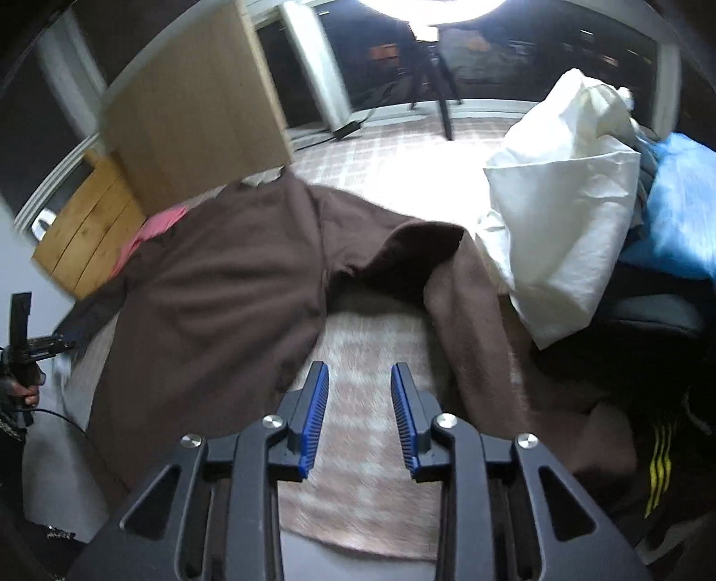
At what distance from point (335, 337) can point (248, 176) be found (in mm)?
489

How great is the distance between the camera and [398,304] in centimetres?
27.9

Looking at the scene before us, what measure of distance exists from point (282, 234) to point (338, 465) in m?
0.315

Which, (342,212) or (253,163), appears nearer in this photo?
(342,212)

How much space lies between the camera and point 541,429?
0.563 ft

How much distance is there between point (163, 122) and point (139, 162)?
0.174 meters

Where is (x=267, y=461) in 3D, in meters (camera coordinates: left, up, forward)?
(0.025, -0.045, 0.063)

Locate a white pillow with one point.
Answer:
(564, 233)

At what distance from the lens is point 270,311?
316 millimetres

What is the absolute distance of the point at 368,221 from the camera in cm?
35.3

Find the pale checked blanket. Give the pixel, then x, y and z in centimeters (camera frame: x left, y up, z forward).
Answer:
[372,358], at (-1.4, -5.7, 25.6)

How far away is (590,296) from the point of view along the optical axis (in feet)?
0.403

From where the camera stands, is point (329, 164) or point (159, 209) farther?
point (159, 209)

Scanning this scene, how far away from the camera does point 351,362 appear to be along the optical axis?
10.22 inches

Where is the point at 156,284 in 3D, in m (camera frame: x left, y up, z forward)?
(0.365, 0.025, 0.404)

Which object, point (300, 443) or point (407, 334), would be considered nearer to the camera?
point (300, 443)

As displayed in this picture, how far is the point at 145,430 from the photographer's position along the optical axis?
0.269 meters

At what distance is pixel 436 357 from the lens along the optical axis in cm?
23.9

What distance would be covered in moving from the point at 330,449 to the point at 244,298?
22.1cm
